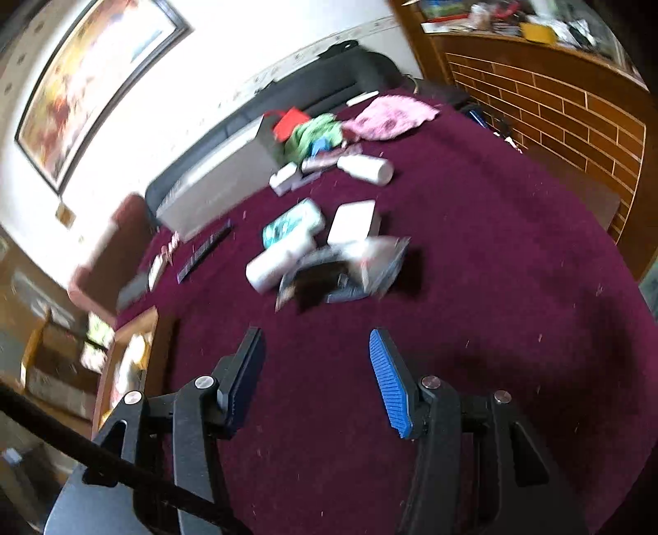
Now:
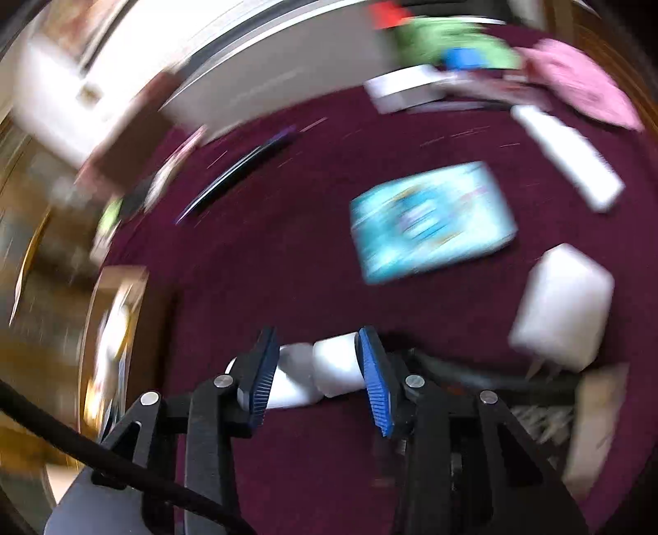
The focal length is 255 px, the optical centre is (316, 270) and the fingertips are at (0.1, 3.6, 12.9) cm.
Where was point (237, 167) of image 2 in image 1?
[205, 248]
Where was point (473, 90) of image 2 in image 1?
[322, 163]
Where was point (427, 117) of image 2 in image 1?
[301, 188]
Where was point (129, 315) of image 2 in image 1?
[145, 341]
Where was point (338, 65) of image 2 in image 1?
[254, 176]
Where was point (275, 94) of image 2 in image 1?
[221, 203]
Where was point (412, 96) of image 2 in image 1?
[292, 180]
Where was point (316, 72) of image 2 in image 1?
[242, 182]
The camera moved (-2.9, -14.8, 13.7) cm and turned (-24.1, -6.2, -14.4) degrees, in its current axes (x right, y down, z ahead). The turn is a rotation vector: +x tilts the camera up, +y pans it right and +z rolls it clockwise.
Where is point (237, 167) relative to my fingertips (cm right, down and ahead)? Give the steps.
Match in image 1: (205, 248)
Lens distortion: small
Corrected for the turn = (205, 248) rotated by (24.1, 6.2, 14.4) degrees = (246, 104)
Parallax in y = 104 - 167 = -63 px
Pixels from centre = 104 - 270 = -166 px
Depth = (focal length × move down - pixels from centre × move ahead) / parallax = (255 × (-14.8) - (-166) × 13.7) / (-63) = (-3774 - (-2274.2)) / (-63) = -1499.8 / (-63) = 23.8 cm
Right of the camera ≈ -8.1 cm
Down from the camera ≈ -10.7 cm
Offset = (right, down, depth) - fingertips = (-8.1, -10.7, 23.8) - (0.1, 3.6, 12.9) = (-8.2, -14.3, 10.9) cm
Between the fingers? no
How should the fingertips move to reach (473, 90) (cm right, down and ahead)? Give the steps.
Match in image 1: (322, 163)
Lens distortion: too large to triangulate
Depth ≈ 14.1 cm
Right of the camera ≈ 13.2 cm
Down from the camera ≈ -15.0 cm
Offset = (right, down, depth) - fingertips = (13.2, -15.0, 14.1) - (0.1, 3.6, 12.9) = (13.1, -18.6, 1.2) cm
Between the fingers? no
